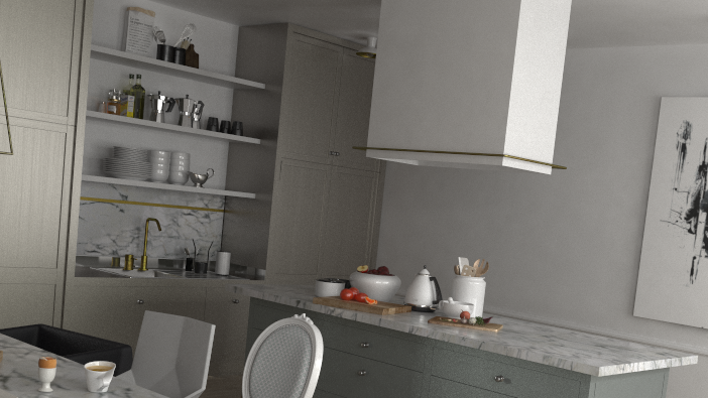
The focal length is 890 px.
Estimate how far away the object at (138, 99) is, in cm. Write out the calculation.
Endpoints: (138, 74), (138, 118)
Actual size ≈ 27.4 cm
Apparent size = 118 − 74 = 44 px
Distance = focal length × actual size ÷ apparent size = 890 × 27.4 ÷ 44 = 554.2 cm
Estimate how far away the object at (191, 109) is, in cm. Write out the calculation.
Endpoints: (187, 95), (188, 126)
Actual size ≈ 19.6 cm
Apparent size = √((188 − 187)² + (126 − 95)²) = 31 px
Distance = focal length × actual size ÷ apparent size = 890 × 19.6 ÷ 31 = 562.7 cm
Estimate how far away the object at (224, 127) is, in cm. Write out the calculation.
Endpoints: (206, 123), (243, 129)
Actual size ≈ 25.0 cm
Apparent size = √((243 − 206)² + (129 − 123)²) = 37 px
Distance = focal length × actual size ÷ apparent size = 890 × 25.0 ÷ 37 = 601.4 cm
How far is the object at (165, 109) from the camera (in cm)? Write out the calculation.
Endpoints: (144, 103), (176, 103)
Actual size ≈ 20.2 cm
Apparent size = 176 − 144 = 32 px
Distance = focal length × actual size ÷ apparent size = 890 × 20.2 ÷ 32 = 561.8 cm
